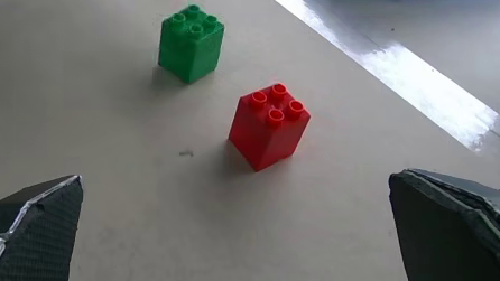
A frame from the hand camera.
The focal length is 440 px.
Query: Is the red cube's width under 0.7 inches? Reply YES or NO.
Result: NO
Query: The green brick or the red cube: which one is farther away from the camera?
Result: the green brick
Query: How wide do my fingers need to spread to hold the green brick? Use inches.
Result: 1.6 inches
